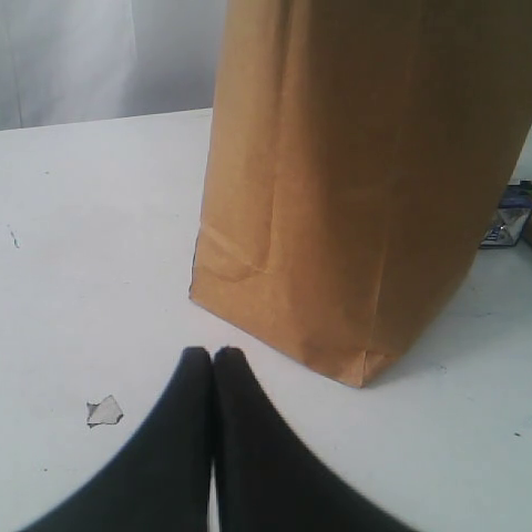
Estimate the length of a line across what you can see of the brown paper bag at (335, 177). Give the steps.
Actual span: about 16.1 cm
Edges: (208, 161), (498, 198)
Span in the image = sqrt((498 - 208)^2 + (198 - 161)^2) = 292 px
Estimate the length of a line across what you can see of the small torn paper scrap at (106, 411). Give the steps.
Actual span: about 1.9 cm
Edges: (87, 418), (120, 407)
Span in the image = sqrt((120 - 87)^2 + (418 - 407)^2) = 35 px
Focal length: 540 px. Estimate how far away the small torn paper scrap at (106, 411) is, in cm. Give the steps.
Depth = focal length * actual span / span in the image = 540 * 1.9 / 35 = 29.3 cm
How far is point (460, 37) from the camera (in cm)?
23.8
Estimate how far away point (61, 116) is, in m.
0.742
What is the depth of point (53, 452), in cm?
29.0
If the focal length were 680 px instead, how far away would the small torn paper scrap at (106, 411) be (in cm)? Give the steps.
Depth = focal length * actual span / span in the image = 680 * 1.9 / 35 = 36.9 cm
